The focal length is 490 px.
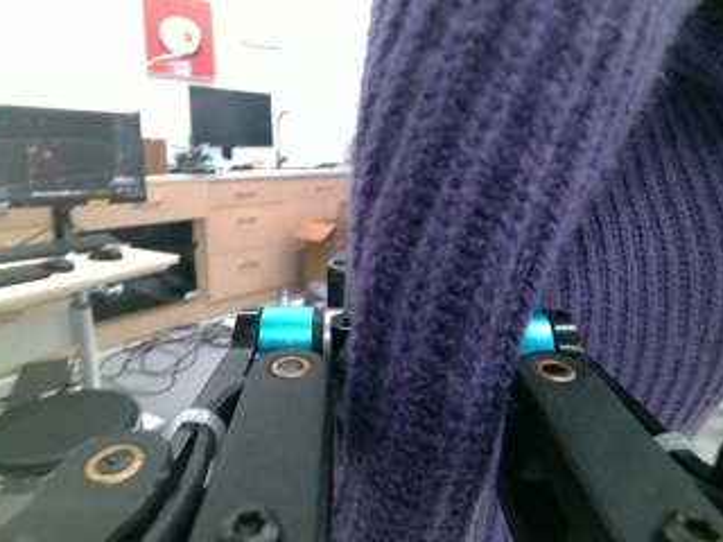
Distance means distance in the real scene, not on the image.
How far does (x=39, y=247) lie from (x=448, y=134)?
1.806 meters

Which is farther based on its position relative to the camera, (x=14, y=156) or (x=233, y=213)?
(x=233, y=213)

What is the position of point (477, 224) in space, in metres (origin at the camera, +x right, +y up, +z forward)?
(0.016, 0.006, 0.069)

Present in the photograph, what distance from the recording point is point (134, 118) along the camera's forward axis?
1.690m

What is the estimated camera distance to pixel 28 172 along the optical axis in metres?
1.503

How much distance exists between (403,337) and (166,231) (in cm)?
276.6

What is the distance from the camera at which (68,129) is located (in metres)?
1.558

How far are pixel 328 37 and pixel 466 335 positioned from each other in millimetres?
4217

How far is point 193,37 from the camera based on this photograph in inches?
121.14

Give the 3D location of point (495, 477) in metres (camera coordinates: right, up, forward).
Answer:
(0.022, -0.034, 0.080)

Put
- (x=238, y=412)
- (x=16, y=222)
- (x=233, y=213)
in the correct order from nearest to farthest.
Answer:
(x=238, y=412)
(x=16, y=222)
(x=233, y=213)

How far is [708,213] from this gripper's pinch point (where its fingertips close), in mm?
80

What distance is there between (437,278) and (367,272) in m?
0.011

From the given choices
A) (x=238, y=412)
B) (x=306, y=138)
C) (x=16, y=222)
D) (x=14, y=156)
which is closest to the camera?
(x=238, y=412)

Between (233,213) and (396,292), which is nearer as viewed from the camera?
(396,292)

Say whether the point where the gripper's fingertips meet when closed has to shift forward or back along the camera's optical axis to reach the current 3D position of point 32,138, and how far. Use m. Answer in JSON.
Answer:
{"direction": "forward", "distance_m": 1.382}

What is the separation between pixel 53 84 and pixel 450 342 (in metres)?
3.178

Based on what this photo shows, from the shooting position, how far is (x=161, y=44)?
2.945m

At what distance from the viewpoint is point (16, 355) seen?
159.0cm

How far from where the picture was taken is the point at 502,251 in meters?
0.070

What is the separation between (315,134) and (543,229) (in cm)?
394.5

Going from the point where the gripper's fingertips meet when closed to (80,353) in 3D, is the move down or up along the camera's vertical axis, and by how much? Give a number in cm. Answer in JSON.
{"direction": "down", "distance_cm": 29.3}

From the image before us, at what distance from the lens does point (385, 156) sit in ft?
0.240

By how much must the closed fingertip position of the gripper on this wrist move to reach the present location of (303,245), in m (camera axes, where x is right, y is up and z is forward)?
(-0.402, 0.184, 3.229)

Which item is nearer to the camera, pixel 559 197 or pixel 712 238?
pixel 559 197

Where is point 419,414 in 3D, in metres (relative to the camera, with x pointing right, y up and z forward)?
(0.009, -0.022, 0.075)

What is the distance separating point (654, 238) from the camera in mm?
120
